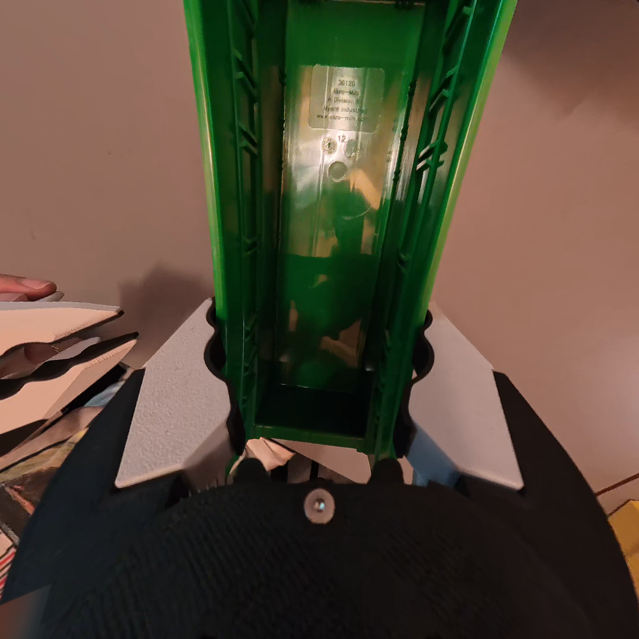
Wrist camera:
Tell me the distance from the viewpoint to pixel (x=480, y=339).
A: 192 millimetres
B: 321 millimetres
B
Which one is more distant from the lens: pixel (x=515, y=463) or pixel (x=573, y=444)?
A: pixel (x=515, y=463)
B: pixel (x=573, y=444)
B
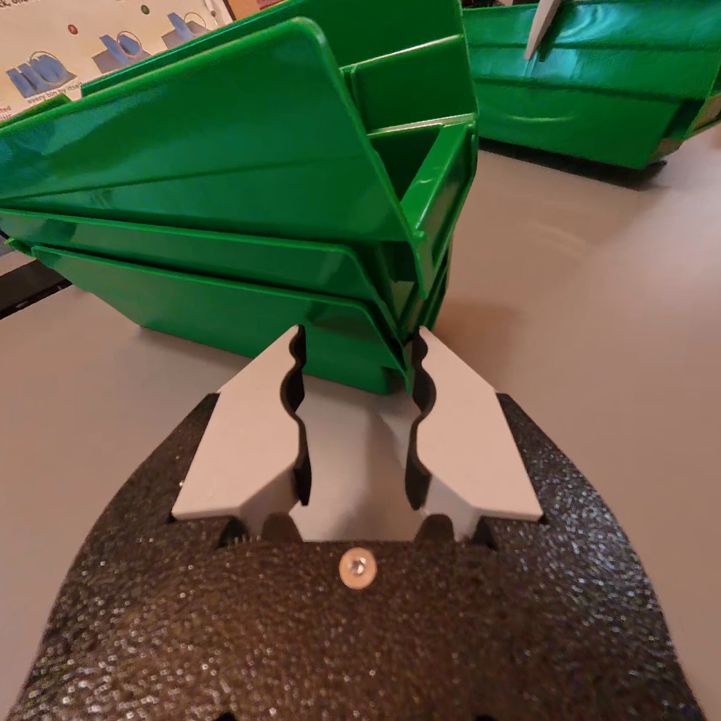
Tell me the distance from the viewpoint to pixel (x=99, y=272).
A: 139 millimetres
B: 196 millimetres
B
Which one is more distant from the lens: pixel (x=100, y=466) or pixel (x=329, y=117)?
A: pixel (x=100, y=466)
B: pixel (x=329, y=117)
A
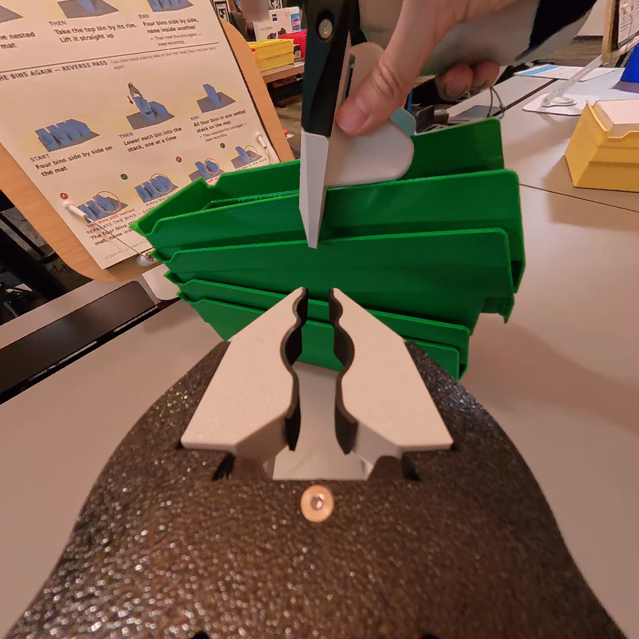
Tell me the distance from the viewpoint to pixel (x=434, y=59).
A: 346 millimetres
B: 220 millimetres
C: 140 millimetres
C
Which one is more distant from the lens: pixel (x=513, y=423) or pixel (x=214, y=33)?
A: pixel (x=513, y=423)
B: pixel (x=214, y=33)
B
